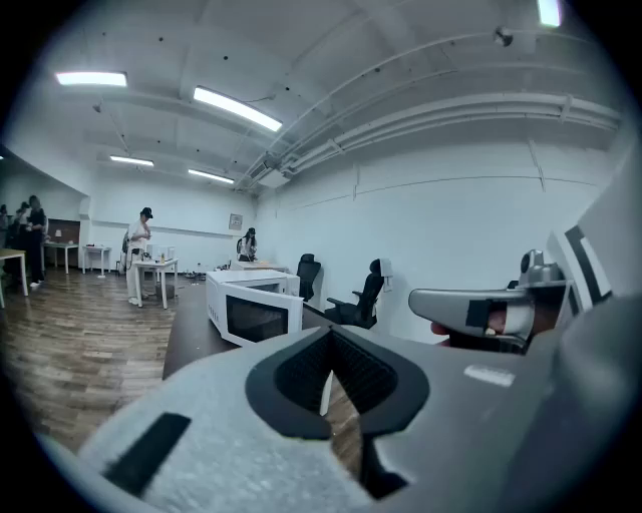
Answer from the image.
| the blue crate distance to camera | blue crate not visible |
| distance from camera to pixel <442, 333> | 0.4 feet |
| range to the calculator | not in frame |
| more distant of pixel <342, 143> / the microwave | pixel <342, 143> |
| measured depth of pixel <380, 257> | 6.4 feet |
